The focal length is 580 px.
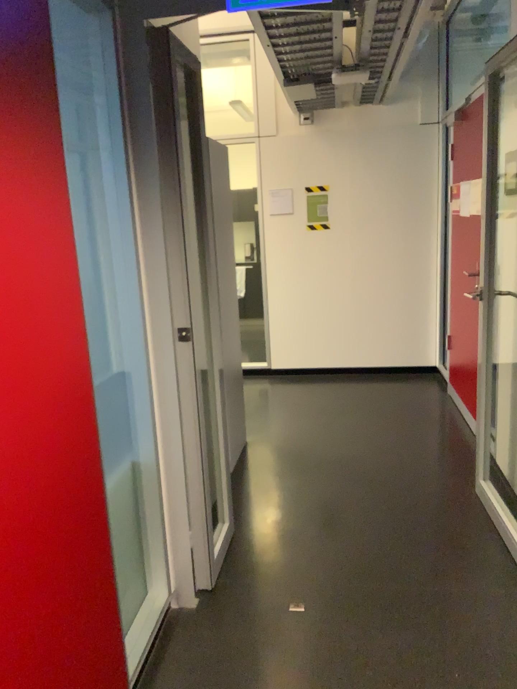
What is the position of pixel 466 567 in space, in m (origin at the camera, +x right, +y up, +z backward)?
(0.86, -0.95, -2.38)

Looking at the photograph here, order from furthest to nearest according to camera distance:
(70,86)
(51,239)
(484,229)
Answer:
(484,229), (70,86), (51,239)

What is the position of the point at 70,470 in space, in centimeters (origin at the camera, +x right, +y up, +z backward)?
(-46, -33, -142)

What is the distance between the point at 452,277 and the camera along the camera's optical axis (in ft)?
12.5

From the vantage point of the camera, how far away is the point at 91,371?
6.71ft

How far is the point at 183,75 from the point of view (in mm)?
2137

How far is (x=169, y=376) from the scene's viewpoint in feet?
6.90

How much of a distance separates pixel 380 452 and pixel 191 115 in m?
2.29

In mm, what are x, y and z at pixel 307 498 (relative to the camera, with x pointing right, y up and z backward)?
(261, -846, -3033)

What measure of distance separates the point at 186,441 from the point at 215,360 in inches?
21.1

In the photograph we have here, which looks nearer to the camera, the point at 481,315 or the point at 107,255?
the point at 107,255

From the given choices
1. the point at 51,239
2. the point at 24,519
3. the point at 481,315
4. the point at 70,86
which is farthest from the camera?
the point at 481,315

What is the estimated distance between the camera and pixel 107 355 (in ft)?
6.72

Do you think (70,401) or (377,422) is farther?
(377,422)

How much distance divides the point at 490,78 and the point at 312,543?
221cm

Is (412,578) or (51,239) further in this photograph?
(412,578)

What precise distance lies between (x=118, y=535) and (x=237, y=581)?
0.59 meters

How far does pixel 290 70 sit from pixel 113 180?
190 centimetres

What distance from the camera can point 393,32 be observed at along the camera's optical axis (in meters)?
3.00

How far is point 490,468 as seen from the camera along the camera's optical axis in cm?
289

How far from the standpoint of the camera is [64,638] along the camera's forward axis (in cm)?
137

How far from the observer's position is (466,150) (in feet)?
9.06

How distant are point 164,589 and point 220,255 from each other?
1.71 meters
